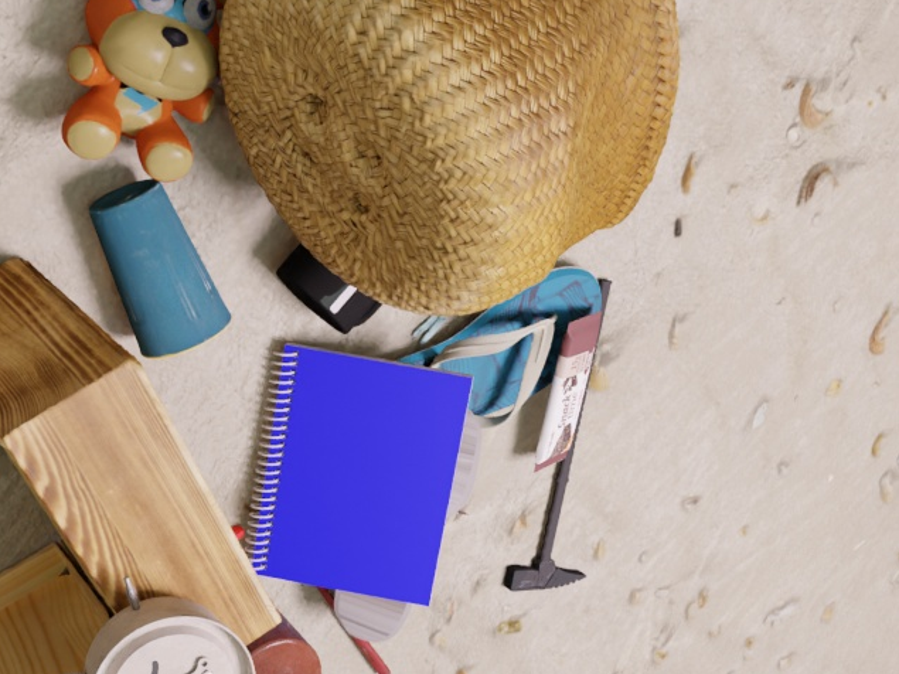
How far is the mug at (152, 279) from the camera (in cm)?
100.0
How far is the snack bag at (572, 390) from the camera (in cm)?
123.2
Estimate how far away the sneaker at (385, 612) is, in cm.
119.1
